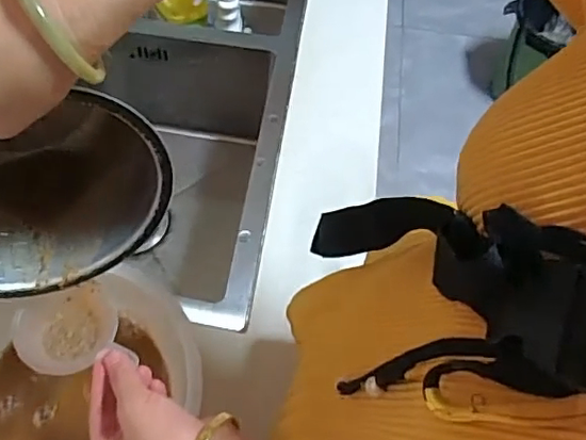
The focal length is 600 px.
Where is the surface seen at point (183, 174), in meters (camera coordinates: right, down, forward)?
(-0.169, -0.073, 0.896)

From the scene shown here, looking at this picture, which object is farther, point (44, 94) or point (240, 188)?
point (240, 188)

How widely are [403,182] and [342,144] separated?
3.094 ft

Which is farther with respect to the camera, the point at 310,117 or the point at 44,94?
the point at 310,117

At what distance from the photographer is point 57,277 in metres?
0.415

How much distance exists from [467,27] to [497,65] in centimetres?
15.4

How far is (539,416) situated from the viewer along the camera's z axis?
205 mm

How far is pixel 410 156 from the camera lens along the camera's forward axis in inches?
65.53

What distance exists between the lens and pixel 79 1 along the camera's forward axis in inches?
9.71

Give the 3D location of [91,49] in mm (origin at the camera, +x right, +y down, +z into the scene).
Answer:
(-93, -78, 258)

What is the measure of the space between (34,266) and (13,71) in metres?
0.203

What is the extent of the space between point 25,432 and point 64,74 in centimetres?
37.6

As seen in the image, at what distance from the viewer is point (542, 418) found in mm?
204

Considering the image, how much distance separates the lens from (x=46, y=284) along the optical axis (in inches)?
16.23

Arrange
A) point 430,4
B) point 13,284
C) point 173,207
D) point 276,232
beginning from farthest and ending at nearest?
point 430,4, point 173,207, point 276,232, point 13,284

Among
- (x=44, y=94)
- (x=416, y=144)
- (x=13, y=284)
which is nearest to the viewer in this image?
(x=44, y=94)

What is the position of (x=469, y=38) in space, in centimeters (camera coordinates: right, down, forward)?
(54.6, -57.5, 187.0)

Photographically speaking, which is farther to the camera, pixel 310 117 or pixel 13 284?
pixel 310 117

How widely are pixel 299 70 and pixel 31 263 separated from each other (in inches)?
17.34

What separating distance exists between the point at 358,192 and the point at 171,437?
0.388 meters

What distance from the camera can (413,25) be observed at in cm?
187.4

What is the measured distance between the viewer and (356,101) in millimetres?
734

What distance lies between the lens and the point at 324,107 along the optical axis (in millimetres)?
736
